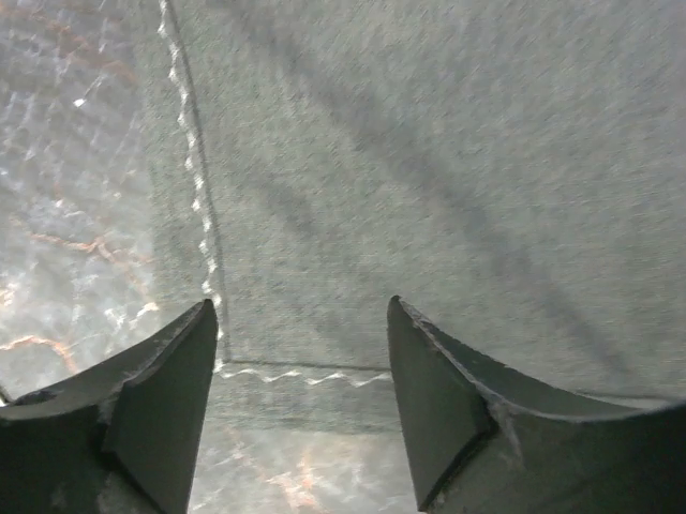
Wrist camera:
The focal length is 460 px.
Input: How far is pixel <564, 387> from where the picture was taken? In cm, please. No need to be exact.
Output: 22 centimetres
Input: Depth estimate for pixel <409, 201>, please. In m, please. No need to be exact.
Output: 0.22 metres
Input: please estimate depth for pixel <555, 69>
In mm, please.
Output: 214 millimetres
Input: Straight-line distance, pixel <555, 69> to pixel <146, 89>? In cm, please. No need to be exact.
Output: 20 centimetres
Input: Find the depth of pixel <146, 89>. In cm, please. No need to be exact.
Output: 24 centimetres
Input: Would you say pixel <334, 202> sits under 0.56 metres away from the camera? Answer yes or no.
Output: yes
